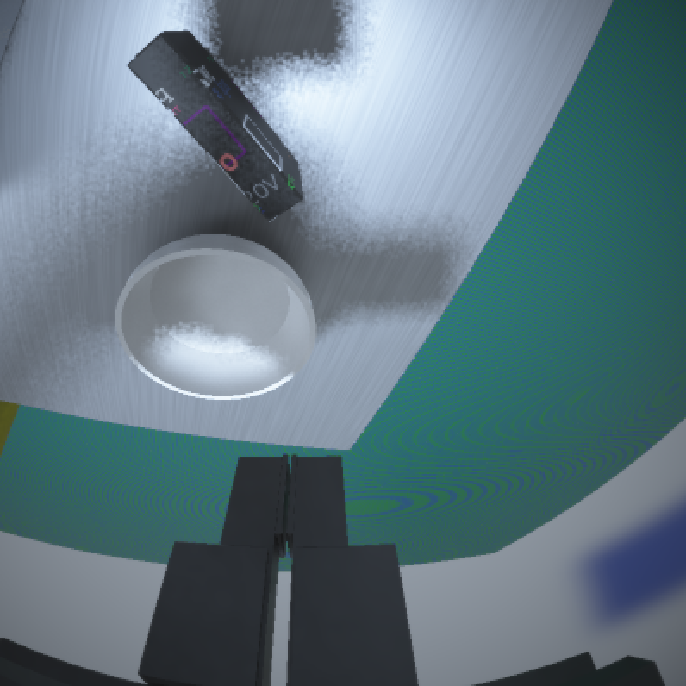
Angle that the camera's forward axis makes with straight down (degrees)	46
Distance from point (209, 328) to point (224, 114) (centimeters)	10
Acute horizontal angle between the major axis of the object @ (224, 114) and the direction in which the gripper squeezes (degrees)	58
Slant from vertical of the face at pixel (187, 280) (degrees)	90
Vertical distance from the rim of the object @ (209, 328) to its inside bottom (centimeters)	2
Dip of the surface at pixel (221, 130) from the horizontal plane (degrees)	0
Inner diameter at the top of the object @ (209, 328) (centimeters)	7
